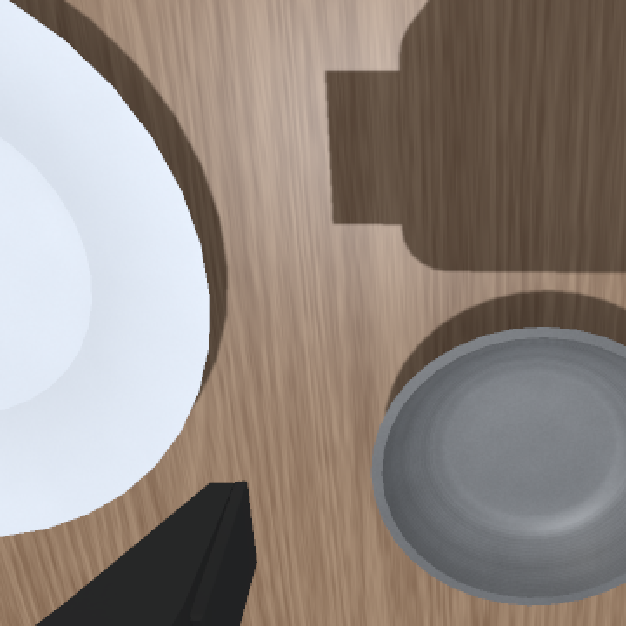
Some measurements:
Relative to the hand, does the bowl at pixel (x=538, y=466) fall on the left or right? Answer in a sentence. To bring the tool in line with the bowl at pixel (x=538, y=466), nudge it right.
How far left or right of the fingertips is the plate at pixel (x=16, y=277) (cm)? Answer in a sentence. The horizontal offset in the image from the tool tip to the plate at pixel (x=16, y=277) is 12.4 cm to the left.
What movement along the gripper's own three axes takes its tips to point (x=155, y=162) (cm)? Answer in a sentence. Relative to the gripper's fingertips, point (x=155, y=162) is positioned 7.7 cm to the left, 2.5 cm up and 10.4 cm forward.
gripper pushed 23 cm where it points... still short of the plate at pixel (x=16, y=277)? No.
